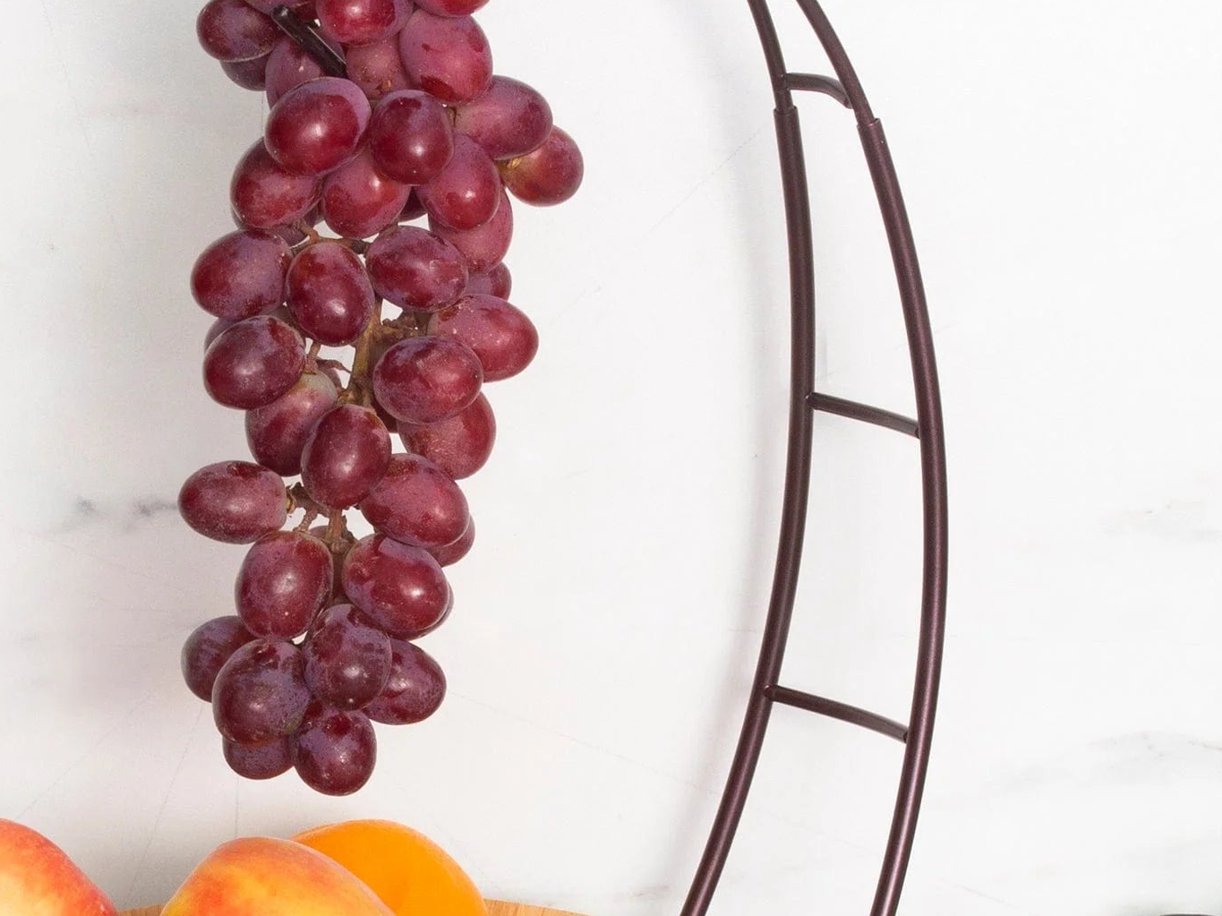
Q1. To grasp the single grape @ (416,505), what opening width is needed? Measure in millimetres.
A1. 30

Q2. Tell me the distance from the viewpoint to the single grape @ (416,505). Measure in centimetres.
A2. 88.1

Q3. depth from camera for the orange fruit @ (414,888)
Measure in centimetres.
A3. 95.3

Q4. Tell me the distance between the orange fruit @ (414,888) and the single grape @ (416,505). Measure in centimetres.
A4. 14.1

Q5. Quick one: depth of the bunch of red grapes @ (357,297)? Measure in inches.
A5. 34.4

